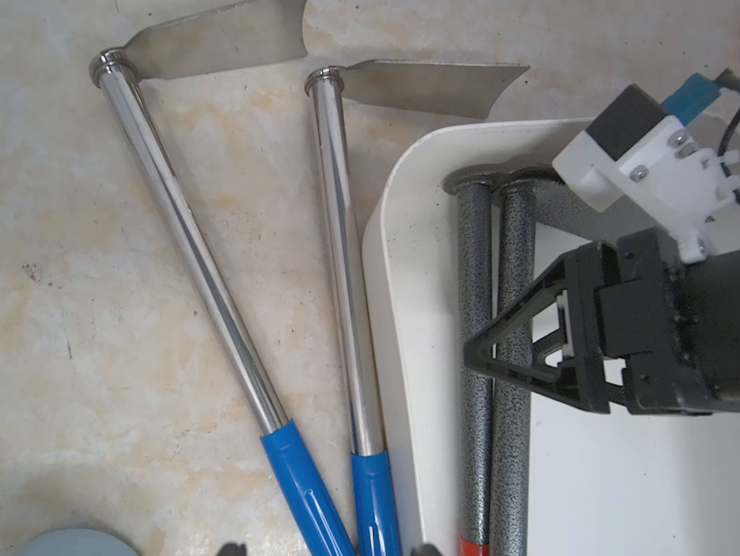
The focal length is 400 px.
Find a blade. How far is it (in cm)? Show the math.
Location: (251, 33)
Endpoints: (131, 62), (302, 21)
Span in pixels = √((302 − 131)² + (62 − 21)²) = 176 px
Physical span ≈ 11.0 cm
Depth = focal length × physical span / span in pixels = 400 × 11.0 / 176 = 25.0 cm
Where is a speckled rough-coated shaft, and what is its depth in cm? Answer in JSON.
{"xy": [518, 195], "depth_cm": 25.5}
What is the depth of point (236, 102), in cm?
27.8
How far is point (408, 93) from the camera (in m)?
0.281
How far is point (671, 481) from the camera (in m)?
0.310
